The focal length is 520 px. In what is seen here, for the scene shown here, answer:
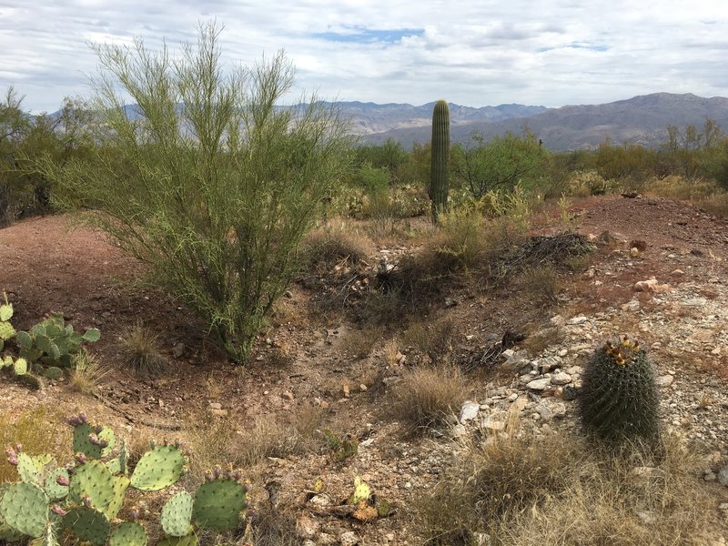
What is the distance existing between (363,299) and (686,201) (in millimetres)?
8312

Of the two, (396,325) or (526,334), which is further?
(396,325)

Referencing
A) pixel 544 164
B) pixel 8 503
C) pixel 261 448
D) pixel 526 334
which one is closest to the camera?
pixel 8 503

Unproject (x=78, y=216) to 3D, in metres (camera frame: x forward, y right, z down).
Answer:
(6.68, -3.69, -0.73)

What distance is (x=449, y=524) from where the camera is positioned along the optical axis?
3223 millimetres

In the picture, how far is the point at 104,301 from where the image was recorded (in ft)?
23.4

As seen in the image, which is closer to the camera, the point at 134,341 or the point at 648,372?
the point at 648,372

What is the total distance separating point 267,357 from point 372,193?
756 centimetres

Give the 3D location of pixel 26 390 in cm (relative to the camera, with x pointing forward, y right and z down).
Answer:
(515, -336, 117)

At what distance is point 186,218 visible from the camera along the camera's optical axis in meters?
6.05

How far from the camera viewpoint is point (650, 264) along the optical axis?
6895mm

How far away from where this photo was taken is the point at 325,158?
6691 mm

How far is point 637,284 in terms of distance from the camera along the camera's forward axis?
6.15 meters

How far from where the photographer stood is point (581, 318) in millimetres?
5707

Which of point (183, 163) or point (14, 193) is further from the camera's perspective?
point (14, 193)

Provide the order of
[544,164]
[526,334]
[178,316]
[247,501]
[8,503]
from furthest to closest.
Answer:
1. [544,164]
2. [178,316]
3. [526,334]
4. [247,501]
5. [8,503]

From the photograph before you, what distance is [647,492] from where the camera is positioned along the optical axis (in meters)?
3.15

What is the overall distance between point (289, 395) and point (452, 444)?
2.66 m

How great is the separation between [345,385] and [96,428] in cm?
331

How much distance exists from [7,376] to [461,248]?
582cm

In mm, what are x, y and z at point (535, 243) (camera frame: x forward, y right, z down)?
(7820, 2593, -447)

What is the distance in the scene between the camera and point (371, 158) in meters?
22.6

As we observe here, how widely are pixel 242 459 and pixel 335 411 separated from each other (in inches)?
61.8
